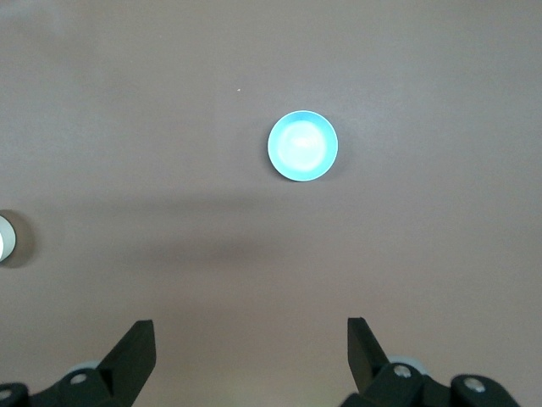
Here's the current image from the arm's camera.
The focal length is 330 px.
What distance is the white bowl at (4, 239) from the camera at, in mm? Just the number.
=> 612
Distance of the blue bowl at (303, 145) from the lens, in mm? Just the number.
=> 595
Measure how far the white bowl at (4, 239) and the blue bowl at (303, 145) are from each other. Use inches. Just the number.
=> 23.1
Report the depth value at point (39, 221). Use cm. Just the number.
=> 64.4
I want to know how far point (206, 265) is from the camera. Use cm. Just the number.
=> 64.4
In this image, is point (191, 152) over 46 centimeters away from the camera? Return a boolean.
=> true
